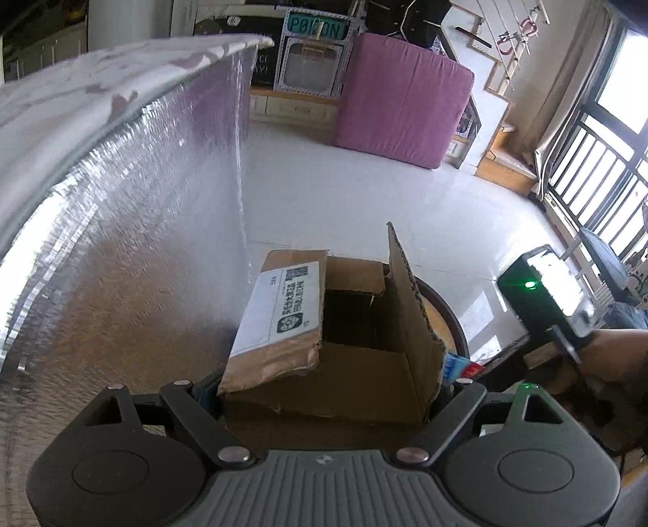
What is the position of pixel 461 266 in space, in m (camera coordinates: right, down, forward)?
(0.620, -0.138, 1.267)

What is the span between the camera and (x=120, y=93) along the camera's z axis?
0.097m

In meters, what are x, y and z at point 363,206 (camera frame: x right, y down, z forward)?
(0.184, -0.421, 1.361)

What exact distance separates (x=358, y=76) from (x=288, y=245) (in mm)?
1068

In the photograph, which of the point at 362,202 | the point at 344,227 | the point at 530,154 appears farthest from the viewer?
the point at 530,154

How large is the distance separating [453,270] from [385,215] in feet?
1.314

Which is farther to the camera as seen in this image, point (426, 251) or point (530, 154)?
point (530, 154)

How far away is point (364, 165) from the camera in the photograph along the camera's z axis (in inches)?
63.54

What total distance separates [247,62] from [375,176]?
1367 mm

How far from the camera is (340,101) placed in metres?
1.471

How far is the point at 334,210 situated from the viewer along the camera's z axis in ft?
4.249

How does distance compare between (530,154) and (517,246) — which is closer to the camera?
(517,246)

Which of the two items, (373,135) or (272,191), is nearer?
(272,191)

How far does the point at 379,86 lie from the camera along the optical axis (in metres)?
1.353

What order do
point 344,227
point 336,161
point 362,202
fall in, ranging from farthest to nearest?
point 336,161 → point 362,202 → point 344,227

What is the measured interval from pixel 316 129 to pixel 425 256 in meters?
1.194

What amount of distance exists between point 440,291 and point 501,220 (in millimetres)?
971

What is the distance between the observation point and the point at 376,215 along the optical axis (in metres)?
1.343

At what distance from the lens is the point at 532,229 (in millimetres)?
1733

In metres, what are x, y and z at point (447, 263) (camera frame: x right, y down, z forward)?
(0.542, -0.145, 1.254)

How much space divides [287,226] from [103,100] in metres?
1.098

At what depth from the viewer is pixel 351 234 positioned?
4.004 ft

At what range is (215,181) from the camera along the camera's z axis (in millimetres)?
284
